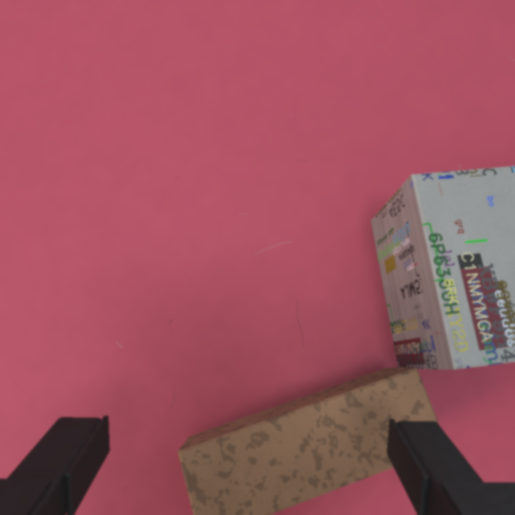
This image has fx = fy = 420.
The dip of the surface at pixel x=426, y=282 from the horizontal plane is 90 degrees.
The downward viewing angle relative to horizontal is 75 degrees.
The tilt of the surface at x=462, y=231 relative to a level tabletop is 0 degrees.
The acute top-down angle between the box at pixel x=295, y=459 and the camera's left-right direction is 18 degrees.
